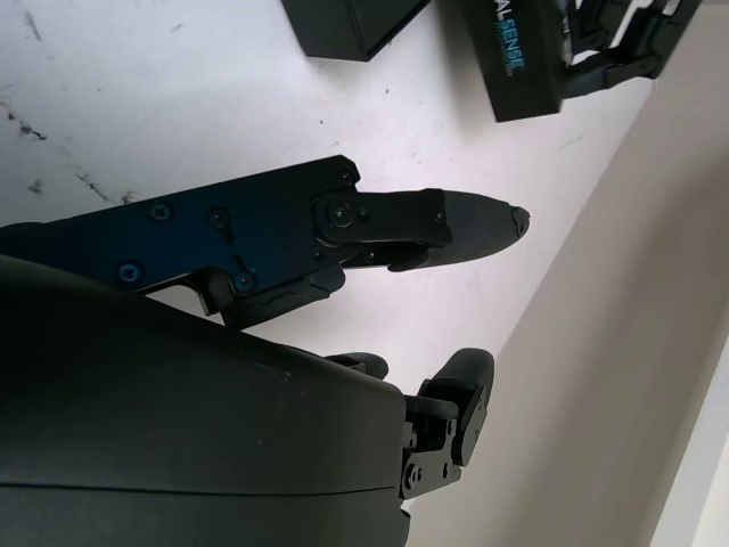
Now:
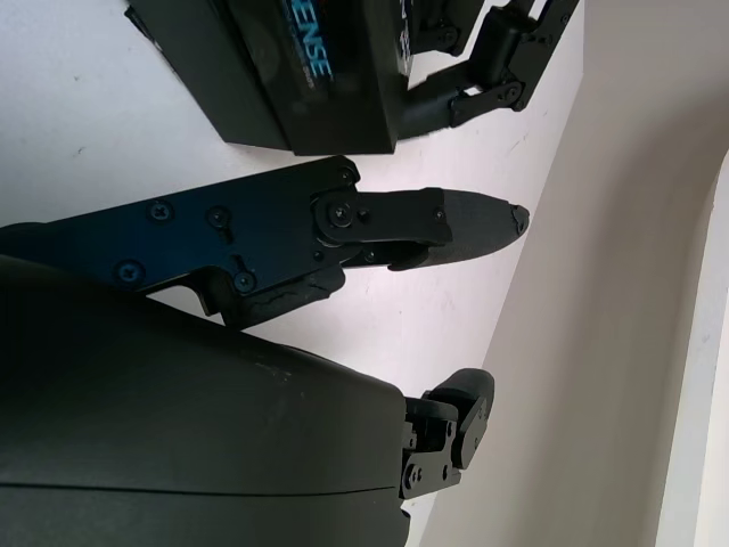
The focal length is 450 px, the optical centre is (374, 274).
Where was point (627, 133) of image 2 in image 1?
[686, 159]
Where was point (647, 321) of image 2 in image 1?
[673, 349]
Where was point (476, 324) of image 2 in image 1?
[499, 314]
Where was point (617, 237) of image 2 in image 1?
[657, 260]
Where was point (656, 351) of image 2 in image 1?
[677, 379]
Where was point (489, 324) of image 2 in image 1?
[512, 319]
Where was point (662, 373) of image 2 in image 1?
[680, 402]
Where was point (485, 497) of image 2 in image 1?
[478, 491]
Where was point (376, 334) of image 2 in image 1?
[403, 291]
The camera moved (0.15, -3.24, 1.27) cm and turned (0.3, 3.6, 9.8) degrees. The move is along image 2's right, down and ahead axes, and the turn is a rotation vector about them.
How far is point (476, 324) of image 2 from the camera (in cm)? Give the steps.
In image 1: (499, 314)
Lens distortion: small
Corrected for the turn = (499, 314) rotated by (-0.3, -3.6, -9.8) degrees = (474, 297)
Disparity in y = 297 - 324 = -27 px
Pixels from centre = 297 - 274 = 23 px
Depth = (focal length · move down - pixels from centre · move ahead) / disparity = (450 · (-3.24) - 23 · 1.27) / (-27) = (-1458 - 29.21) / (-27) = -1487.21 / (-27) = 55.1 cm
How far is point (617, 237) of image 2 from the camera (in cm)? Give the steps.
In image 1: (657, 260)
Lens distortion: small
Corrected for the turn = (657, 260) rotated by (-0.3, -3.6, -9.8) degrees = (613, 219)
Disparity in y = 219 - 237 = -18 px
Pixels from centre = 219 - 274 = -55 px
Depth = (focal length · move down - pixels from centre · move ahead) / disparity = (450 · (-3.24) - (-55) · 1.27) / (-18) = (-1458 - (-69.85)) / (-18) = -1388.15 / (-18) = 77.1 cm
